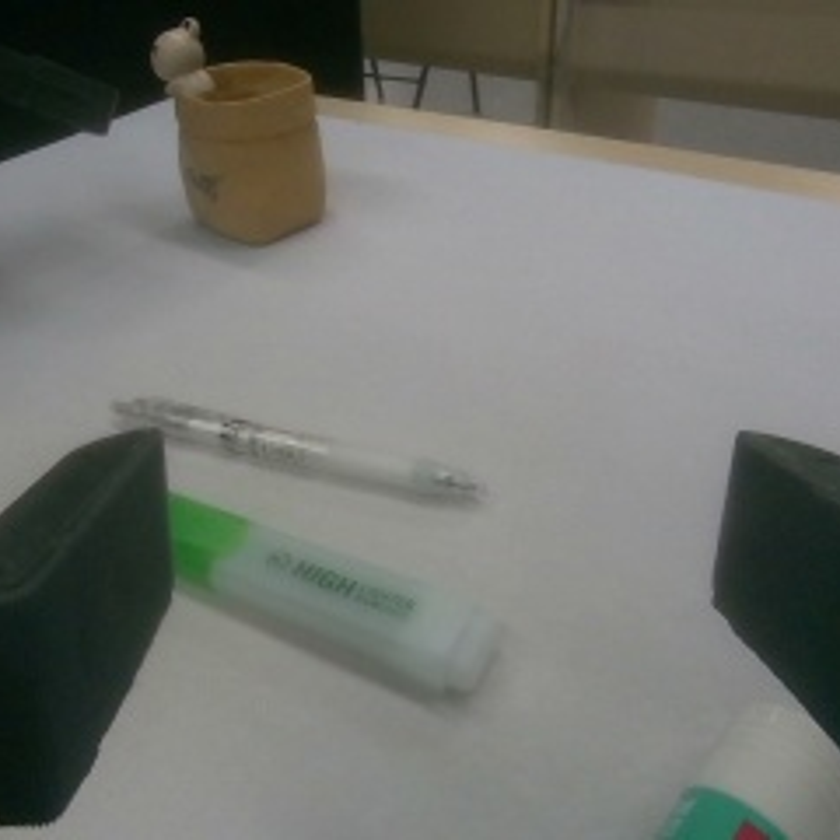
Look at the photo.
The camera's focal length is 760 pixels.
1. If the two were slid sideways, each keeping its distance from the camera, until they overlapped in the picture, which of the bottle at (764,789) or the cup would be on top?
the bottle
2. Which side of the cup do I nudge, left or right, so it ends up closer to the middle of the image?
left
3. Measured horizontally, which is nearer the right border of the photo: the cup or the bottle at (764,789)?
the bottle
4. Switching sharp focus from the bottle at (764,789) to the cup, should the focus distance move farther or nearer?
farther
